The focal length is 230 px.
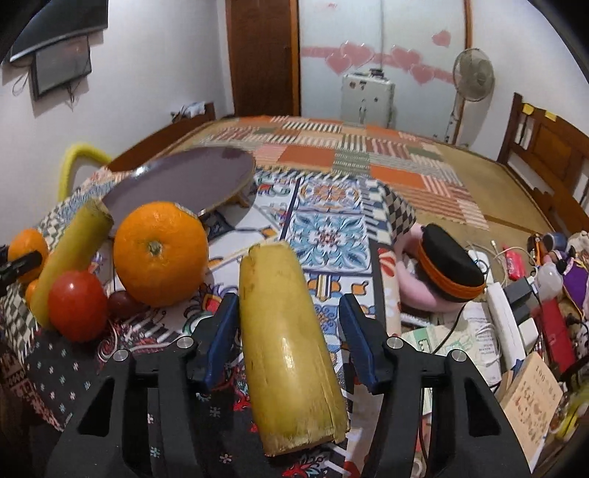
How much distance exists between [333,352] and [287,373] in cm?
4.9

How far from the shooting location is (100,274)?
0.496ft

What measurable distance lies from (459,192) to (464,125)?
4.570ft

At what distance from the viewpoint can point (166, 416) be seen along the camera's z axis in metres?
0.040

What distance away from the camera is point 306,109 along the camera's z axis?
5.957 feet

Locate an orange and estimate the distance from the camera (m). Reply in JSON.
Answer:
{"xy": [160, 254], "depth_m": 0.107}

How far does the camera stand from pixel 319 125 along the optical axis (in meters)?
1.021

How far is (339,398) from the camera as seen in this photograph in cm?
6.8

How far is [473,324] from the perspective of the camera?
0.871 ft

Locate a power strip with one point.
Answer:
[504, 309]

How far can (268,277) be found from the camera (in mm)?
105

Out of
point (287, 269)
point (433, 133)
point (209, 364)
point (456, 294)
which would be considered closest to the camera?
point (209, 364)

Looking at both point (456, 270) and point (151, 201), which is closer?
point (151, 201)

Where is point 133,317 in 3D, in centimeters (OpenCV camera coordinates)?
(-10.4, 5.0, 12.3)

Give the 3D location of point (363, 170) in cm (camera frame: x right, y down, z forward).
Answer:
(23.8, -22.9, 66.0)

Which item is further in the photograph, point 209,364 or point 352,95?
point 352,95

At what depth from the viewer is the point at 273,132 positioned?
94.9 cm

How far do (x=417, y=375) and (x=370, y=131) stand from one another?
1176 mm

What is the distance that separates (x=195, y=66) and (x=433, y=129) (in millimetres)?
2376

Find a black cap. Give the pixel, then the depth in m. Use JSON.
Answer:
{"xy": [445, 271], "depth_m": 0.261}
